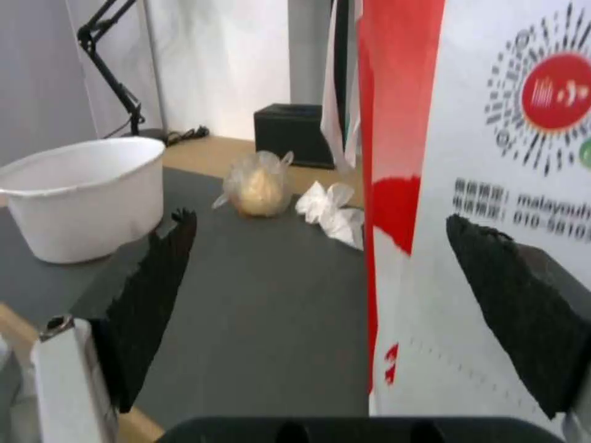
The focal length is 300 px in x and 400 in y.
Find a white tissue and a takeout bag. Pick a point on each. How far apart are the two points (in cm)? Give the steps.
White tissue: pixel (319, 205), depth ~ 48.6 cm
Takeout bag: pixel (474, 87), depth ~ 12.6 cm
Difference in the image plane ~ 4.6 cm
Depth difference = 48.6 - 12.6 = 36.0 cm
Distance = sqrt(difference in the image plane**2 + depth difference**2) = sqrt(4.6**2 + 36.0**2) = 36.3 cm
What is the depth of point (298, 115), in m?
0.703
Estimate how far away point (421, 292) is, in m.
0.159
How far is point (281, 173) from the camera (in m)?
0.535
